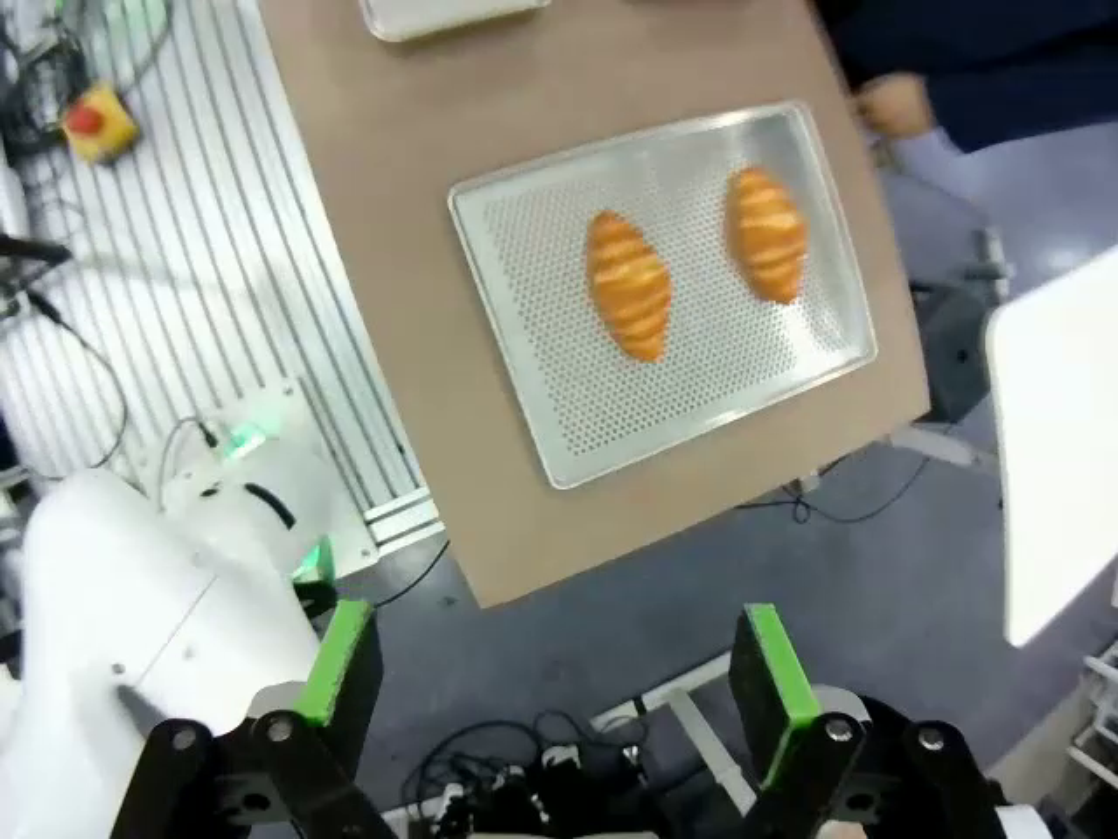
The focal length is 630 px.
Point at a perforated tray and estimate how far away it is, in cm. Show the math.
Pixel: (603, 409)
Endpoints: (621, 137), (721, 424)
Size in the image = √((721 − 621)² + (424 − 137)²) = 304 px
True size ≈ 31.0 cm
Distance = focal length × true size / size in the image = 630 × 31.0 / 304 = 64.2 cm
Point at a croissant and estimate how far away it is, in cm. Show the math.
Pixel: (631, 287)
Endpoints: (628, 224), (628, 353)
Size in the image = 353 − 224 = 129 px
True size ≈ 12.3 cm
Distance = focal length × true size / size in the image = 630 × 12.3 / 129 = 60.1 cm
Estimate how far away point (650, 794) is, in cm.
169.5
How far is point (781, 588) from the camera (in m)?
1.761
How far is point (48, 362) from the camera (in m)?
0.606
